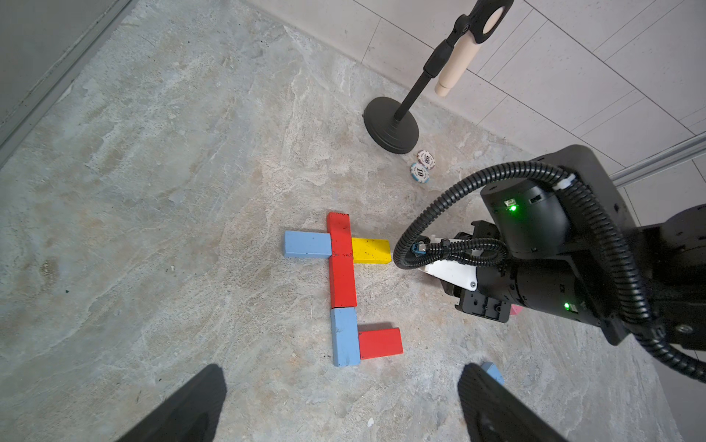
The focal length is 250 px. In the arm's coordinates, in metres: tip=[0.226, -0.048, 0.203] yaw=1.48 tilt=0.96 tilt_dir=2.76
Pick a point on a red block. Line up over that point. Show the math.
Red block: pixel (381, 343)
Where the gripper would land: (272, 358)
Error right in the picture ≈ 0.127 m
Error up in the picture ≈ 0.015 m
Picture right, in the arm's axes = (cos(yaw), sin(yaw)) = (cos(1.48), sin(1.48)) = (0.091, 0.996)
Picture up, in the arm's axes = (-sin(yaw), cos(yaw)) = (-0.996, 0.091)
Move = error right × picture right + error up × picture up = 0.127 × (0.091, 0.996) + 0.015 × (-0.996, 0.091) = (-0.003, 0.128) m
Goal = tip + move = (0.226, -0.048) + (-0.003, 0.128) = (0.223, 0.080) m
Length of the move = √((-0.003)² + 0.128²) = 0.128 m
Already lined up (within 0.02 m)? 0.128 ≥ 0.02, so no
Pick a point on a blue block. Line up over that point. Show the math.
Blue block: pixel (344, 318)
Where the gripper would land: (272, 358)
Error right in the picture ≈ 0.078 m
Error up in the picture ≈ 0.040 m
Picture right, in the arm's axes = (cos(yaw), sin(yaw)) = (cos(1.48), sin(1.48)) = (0.091, 0.996)
Picture up, in the arm's axes = (-sin(yaw), cos(yaw)) = (-0.996, 0.091)
Move = error right × picture right + error up × picture up = 0.078 × (0.091, 0.996) + 0.040 × (-0.996, 0.091) = (-0.033, 0.081) m
Goal = tip + move = (0.226, -0.048) + (-0.033, 0.081) = (0.193, 0.033) m
Length of the move = √((-0.033)² + 0.081²) = 0.087 m
Already lined up (within 0.02 m)? 0.087 ≥ 0.02, so no
